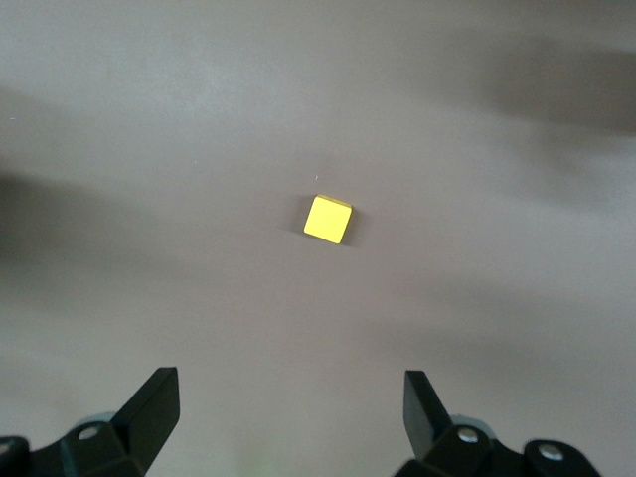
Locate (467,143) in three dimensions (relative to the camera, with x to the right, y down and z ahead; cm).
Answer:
(19.3, -12.7, 50.4)

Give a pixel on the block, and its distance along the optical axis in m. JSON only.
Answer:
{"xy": [328, 219], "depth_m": 0.490}

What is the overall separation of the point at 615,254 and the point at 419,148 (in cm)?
30.1

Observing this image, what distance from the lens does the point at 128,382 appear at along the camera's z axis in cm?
61.7

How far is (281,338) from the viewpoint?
1.901 feet

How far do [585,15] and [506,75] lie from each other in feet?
0.360

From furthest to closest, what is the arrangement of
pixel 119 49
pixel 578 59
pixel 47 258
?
1. pixel 47 258
2. pixel 119 49
3. pixel 578 59

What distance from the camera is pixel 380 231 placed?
0.536 m

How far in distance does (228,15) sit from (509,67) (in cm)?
36.9

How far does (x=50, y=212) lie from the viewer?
22.62 inches

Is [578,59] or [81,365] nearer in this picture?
[578,59]

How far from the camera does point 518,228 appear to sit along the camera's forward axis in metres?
0.518

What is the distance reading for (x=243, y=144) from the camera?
0.530 metres

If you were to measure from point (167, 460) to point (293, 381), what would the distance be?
26.8 cm

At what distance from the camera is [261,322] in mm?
577

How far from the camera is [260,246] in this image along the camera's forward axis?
55.6cm

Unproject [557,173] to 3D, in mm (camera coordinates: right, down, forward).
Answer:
(312, -88, 501)

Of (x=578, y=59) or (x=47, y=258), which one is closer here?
(x=578, y=59)
